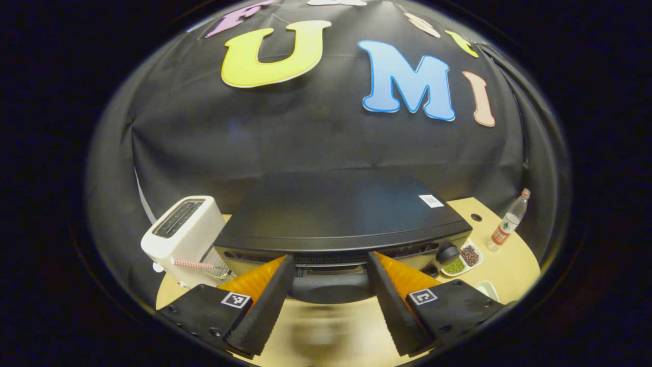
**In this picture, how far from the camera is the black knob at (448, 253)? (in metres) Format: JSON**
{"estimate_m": 0.163}

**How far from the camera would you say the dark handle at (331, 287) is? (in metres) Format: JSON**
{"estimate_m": 0.129}

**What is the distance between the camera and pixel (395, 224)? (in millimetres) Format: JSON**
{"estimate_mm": 182}

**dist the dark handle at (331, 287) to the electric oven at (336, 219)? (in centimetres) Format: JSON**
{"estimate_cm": 9.4}

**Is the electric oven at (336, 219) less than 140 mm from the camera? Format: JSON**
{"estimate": false}

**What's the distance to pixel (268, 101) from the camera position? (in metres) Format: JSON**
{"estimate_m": 0.358}

